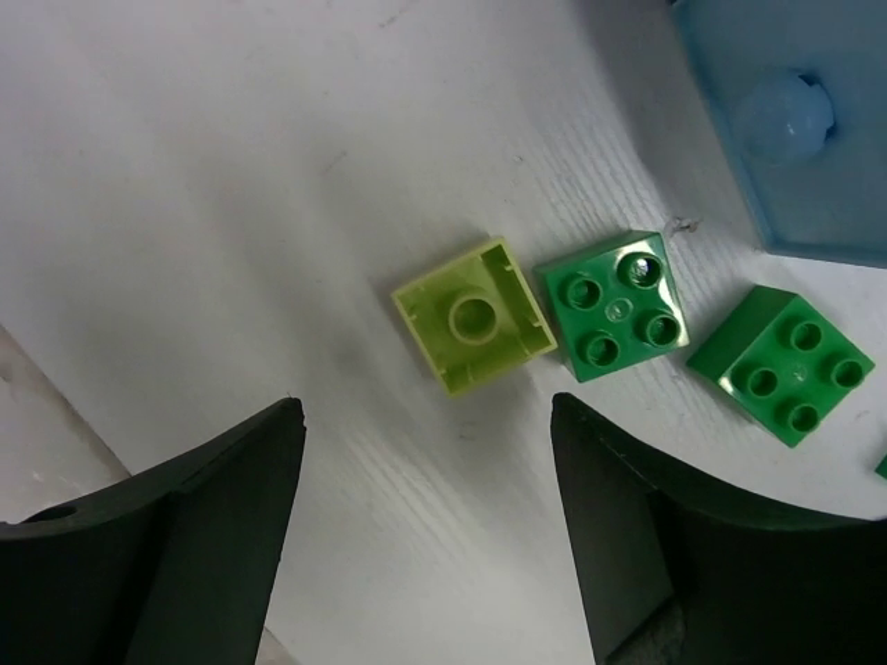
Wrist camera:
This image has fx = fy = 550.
**Question:** If someone who confuses left with right were asked to point at the object on the right here, which would they point at, the lime-green square plastic brick at (473, 316) or the dark green four-stud brick at (613, 305)?
A. the lime-green square plastic brick
B. the dark green four-stud brick
**Answer:** A

**Question:** Suppose a robot drags the light blue plastic bin at (846, 208) a little to the right. Relative to the image, is that away from the centre or toward the centre?
A. away from the centre
B. toward the centre
**Answer:** A

**Question:** Which edge of the image, left or right, should be trimmed inward to remove the dark green four-stud brick at (613, 305) while keeping the lime-green square plastic brick at (473, 316)?
A. left
B. right
**Answer:** B

